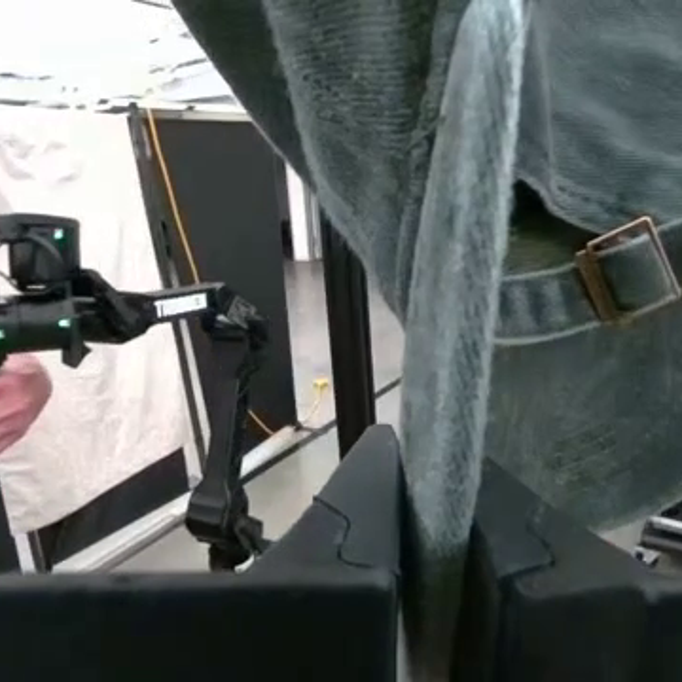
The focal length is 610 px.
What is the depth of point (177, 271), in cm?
280.1
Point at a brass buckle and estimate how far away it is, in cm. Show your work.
Pixel: (610, 313)
Opposite edges: (586, 288), (665, 256)
Span in pixels = sqrt((665 - 586)^2 + (288 - 256)^2) = 85 px
Physical span ≈ 2.0 cm
Depth = focal length * physical span / span in pixels = 610 * 2.0 / 85 = 14.4 cm
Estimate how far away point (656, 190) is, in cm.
15.1
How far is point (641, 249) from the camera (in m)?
0.148
